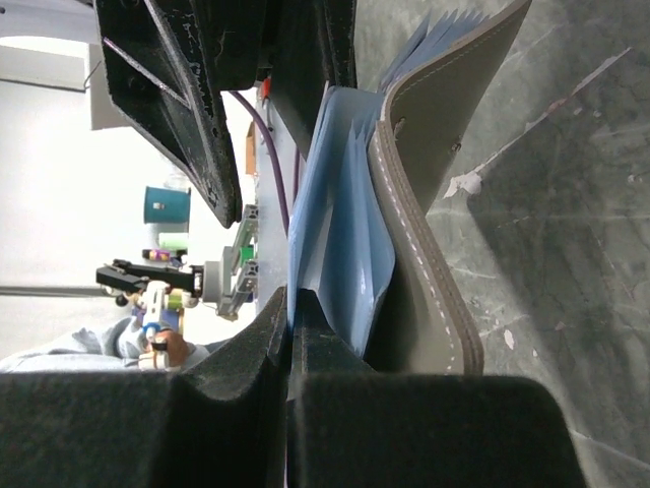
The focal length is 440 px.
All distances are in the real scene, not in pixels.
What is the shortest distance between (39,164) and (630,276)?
131.66 inches

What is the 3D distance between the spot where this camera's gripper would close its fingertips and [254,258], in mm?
763

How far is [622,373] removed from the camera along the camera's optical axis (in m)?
0.145

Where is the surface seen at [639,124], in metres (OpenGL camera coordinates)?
(0.102, 0.039, -0.145)

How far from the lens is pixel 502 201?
0.672 feet

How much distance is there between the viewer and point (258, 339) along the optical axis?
0.315 feet

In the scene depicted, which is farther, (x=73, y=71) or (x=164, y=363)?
(x=73, y=71)

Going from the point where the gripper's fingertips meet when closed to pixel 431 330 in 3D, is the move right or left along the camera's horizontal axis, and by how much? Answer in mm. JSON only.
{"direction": "right", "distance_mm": 31}

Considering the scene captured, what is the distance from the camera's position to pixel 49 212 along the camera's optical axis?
273.2cm

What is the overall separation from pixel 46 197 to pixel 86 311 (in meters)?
0.791

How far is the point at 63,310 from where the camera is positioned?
2.608 m

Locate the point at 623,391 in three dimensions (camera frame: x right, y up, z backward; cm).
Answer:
(9.6, -4.8, -14.4)

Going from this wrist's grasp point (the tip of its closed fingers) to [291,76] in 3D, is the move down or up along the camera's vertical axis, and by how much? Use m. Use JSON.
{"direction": "up", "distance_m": 0.080}

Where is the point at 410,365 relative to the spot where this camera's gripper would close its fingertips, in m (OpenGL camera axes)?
(0.028, -0.008, 0.053)

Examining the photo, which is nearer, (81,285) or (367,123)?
(367,123)

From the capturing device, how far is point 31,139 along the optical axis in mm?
2831

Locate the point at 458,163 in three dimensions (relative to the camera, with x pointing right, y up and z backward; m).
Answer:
(0.072, 0.044, -0.240)

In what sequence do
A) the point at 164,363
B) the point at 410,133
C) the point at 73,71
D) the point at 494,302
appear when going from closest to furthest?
the point at 410,133, the point at 494,302, the point at 164,363, the point at 73,71

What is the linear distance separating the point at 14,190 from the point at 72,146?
450 millimetres

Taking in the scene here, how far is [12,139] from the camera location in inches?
110.42

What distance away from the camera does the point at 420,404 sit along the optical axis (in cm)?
3.2

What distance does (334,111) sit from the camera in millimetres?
112

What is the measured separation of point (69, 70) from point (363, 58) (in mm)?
3287

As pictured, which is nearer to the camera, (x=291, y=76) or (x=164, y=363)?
(x=291, y=76)

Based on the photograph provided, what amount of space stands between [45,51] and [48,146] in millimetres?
649

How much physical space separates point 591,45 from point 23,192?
3.276m

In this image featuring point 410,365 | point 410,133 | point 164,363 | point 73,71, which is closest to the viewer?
point 410,365
